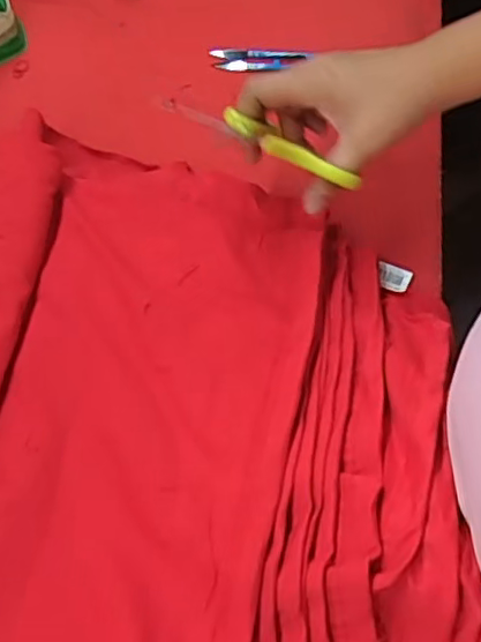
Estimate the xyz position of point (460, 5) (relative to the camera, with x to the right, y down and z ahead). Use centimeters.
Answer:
(38.9, -55.8, 113.4)

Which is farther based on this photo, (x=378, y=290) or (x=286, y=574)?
(x=378, y=290)

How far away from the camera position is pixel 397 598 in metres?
0.417

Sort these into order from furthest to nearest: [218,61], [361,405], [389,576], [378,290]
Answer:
1. [218,61]
2. [378,290]
3. [361,405]
4. [389,576]

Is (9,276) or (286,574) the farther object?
(9,276)

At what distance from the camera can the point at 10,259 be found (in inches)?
18.23

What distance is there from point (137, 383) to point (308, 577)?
0.164 metres

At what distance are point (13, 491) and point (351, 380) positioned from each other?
233 mm

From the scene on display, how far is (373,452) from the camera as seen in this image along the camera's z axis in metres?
0.444

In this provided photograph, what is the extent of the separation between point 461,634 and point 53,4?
0.656 metres

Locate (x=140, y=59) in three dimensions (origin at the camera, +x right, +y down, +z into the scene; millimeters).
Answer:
(-99, -259, 644)

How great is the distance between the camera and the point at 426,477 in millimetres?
433

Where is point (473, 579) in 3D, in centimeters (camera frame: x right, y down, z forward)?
(13.6, 14.9, 40.4)

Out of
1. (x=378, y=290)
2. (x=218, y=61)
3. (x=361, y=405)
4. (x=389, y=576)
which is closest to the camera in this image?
(x=389, y=576)

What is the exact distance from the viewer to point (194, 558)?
424mm

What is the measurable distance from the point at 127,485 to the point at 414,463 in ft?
0.605

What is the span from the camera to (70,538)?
42.8cm

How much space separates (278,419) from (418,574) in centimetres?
12.3

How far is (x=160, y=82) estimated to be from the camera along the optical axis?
24.89 inches

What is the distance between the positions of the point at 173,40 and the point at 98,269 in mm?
291

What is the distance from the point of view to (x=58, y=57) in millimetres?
646

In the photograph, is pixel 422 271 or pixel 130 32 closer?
pixel 422 271

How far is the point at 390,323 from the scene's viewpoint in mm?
499
